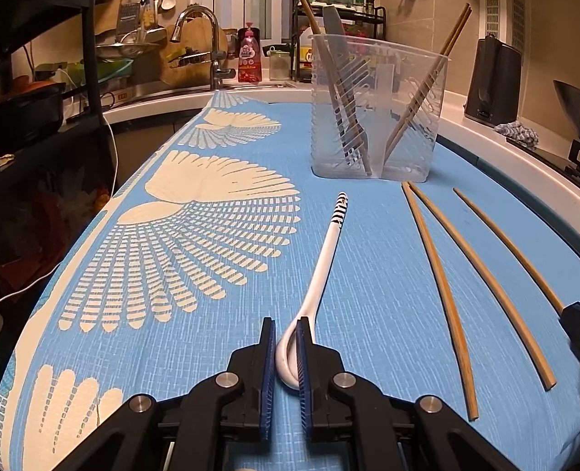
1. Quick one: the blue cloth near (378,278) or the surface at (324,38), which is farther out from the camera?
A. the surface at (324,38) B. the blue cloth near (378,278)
A
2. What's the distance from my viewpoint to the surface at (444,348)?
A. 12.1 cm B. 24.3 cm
A
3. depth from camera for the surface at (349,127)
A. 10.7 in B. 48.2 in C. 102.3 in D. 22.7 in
A
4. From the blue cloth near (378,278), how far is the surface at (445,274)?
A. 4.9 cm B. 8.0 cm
A
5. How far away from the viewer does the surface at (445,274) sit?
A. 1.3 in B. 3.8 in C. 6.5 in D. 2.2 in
C
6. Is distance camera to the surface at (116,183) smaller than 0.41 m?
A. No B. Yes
A
